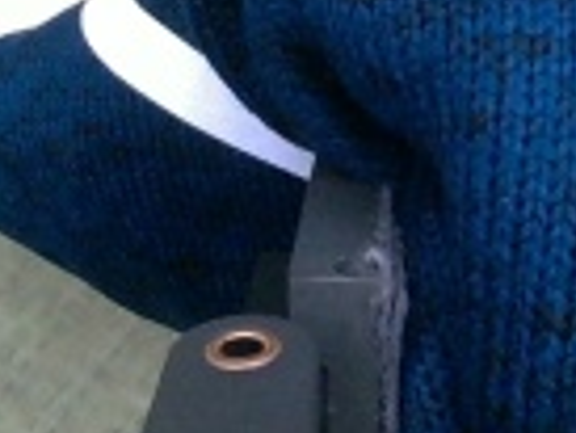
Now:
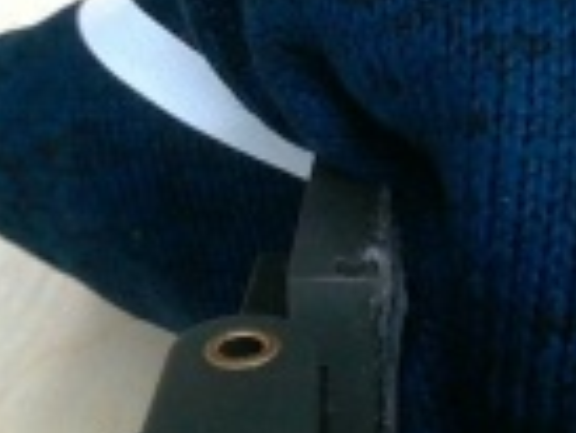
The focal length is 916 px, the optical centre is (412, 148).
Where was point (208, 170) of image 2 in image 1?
moved
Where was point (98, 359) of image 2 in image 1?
out of view
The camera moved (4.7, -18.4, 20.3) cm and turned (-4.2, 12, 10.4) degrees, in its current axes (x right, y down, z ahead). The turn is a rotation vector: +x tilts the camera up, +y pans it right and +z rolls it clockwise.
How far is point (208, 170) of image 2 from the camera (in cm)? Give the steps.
In image 1: it moved, so can't triangulate
Estimated depth ≈ 11.5 cm
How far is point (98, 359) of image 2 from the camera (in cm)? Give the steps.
In image 1: out of view, so can't triangulate
Estimated depth ≈ 22.3 cm
